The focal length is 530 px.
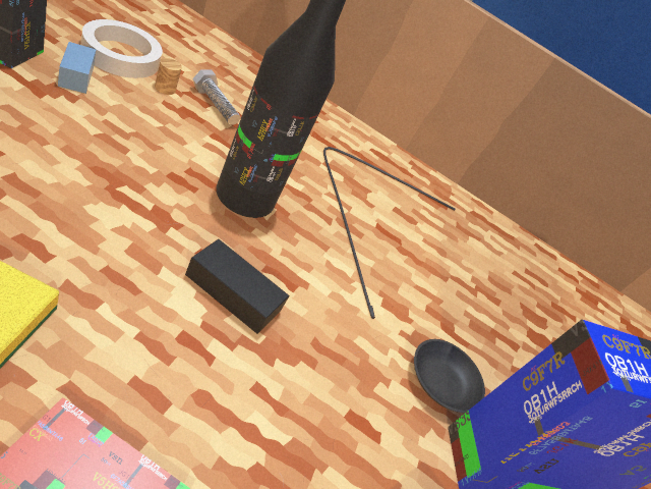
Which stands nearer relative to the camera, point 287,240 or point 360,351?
point 360,351

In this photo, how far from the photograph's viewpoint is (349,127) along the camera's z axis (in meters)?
0.888

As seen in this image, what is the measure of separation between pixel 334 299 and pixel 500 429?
0.222 m

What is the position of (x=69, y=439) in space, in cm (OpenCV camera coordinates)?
(-18.5, 14.1, 38.5)

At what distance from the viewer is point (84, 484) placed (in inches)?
14.56

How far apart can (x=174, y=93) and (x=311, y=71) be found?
1.016 feet

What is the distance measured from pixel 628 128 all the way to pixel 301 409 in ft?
2.022

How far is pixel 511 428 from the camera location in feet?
1.511

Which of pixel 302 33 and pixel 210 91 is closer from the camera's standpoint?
pixel 302 33

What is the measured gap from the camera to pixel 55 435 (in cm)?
38.3

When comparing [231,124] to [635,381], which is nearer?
[635,381]

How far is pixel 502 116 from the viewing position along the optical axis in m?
0.822

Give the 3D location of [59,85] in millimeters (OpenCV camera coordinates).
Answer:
(-329, -197, 656)

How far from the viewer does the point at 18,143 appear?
56.9 cm

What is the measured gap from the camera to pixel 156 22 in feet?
2.823

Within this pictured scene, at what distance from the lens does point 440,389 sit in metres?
0.573

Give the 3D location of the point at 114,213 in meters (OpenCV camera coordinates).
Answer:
(-0.222, -0.033, 0.558)

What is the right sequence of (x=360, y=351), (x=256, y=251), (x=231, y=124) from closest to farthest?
(x=360, y=351) → (x=256, y=251) → (x=231, y=124)

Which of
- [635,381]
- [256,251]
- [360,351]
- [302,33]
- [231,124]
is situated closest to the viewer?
[635,381]

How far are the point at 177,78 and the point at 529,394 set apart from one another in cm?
58.9

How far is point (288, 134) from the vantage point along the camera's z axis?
55.9 centimetres

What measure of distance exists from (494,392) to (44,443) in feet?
1.232

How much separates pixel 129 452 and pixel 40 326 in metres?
0.135
